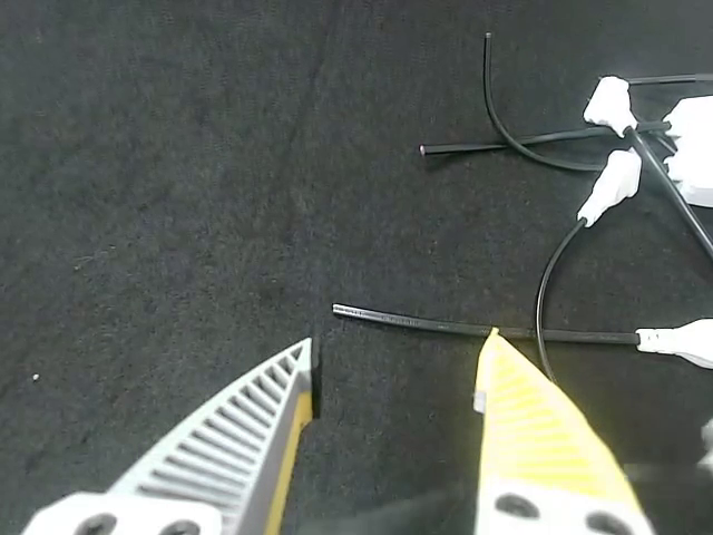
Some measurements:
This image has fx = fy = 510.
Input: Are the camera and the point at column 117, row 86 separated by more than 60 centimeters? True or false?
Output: false
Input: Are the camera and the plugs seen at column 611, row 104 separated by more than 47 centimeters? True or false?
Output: false
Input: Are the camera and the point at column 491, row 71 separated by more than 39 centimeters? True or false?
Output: false
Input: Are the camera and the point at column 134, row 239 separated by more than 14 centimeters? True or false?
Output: true
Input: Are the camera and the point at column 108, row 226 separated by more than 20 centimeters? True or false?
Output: true
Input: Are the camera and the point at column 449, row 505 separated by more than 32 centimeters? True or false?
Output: false
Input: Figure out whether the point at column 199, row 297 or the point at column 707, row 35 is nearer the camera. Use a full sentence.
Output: The point at column 707, row 35 and the point at column 199, row 297 differ in depth, and the closer of them is the point at column 199, row 297.
